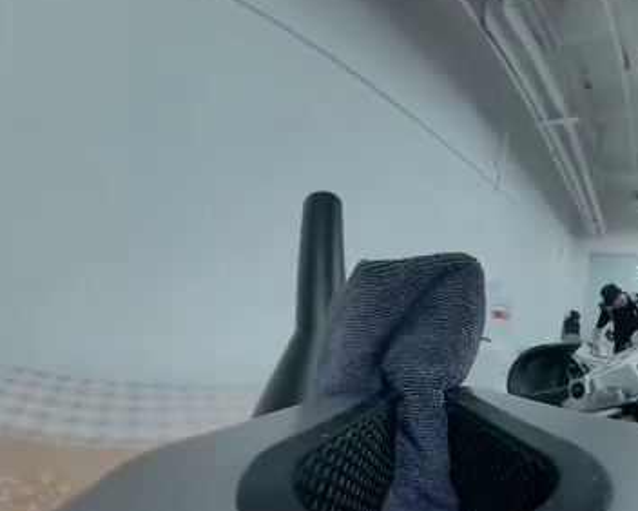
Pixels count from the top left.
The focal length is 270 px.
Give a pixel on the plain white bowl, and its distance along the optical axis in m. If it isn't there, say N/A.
N/A

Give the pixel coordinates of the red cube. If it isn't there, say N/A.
N/A

Any cloth in view?
yes

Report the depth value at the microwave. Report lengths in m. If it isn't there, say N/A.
N/A

